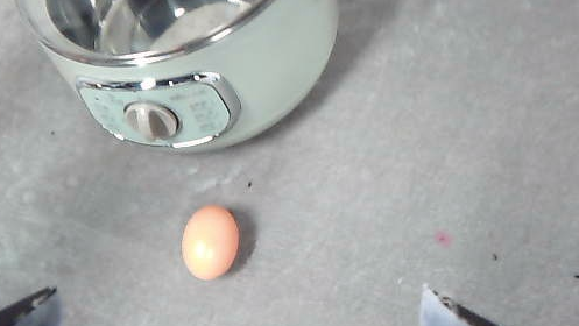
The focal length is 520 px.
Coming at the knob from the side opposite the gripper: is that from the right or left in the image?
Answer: left
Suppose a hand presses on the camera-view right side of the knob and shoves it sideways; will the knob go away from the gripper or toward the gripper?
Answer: away from the gripper
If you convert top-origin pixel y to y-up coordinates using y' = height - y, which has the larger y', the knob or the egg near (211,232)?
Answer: the knob
